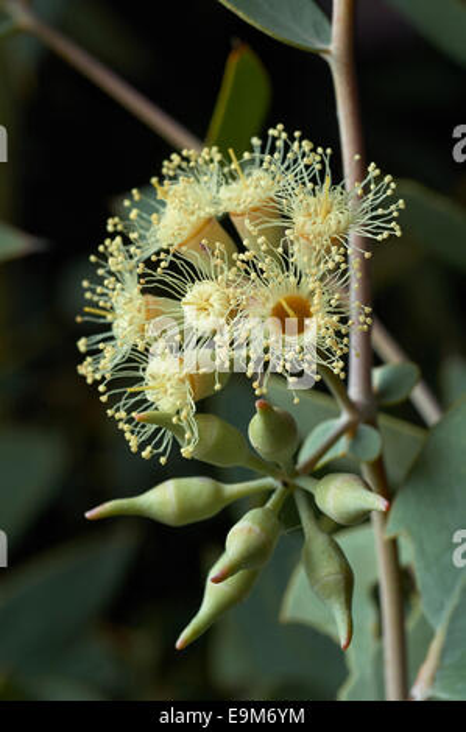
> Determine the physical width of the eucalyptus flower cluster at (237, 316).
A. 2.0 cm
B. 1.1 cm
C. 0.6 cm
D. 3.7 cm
D
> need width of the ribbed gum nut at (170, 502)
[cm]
0.6 cm.
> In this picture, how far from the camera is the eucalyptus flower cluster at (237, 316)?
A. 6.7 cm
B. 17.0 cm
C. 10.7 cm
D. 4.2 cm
B
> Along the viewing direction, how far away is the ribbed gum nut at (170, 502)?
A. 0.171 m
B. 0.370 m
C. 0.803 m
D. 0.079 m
A
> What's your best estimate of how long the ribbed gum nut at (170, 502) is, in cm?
1.8 cm.
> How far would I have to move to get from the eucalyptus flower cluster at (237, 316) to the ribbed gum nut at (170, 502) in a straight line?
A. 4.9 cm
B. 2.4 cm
B
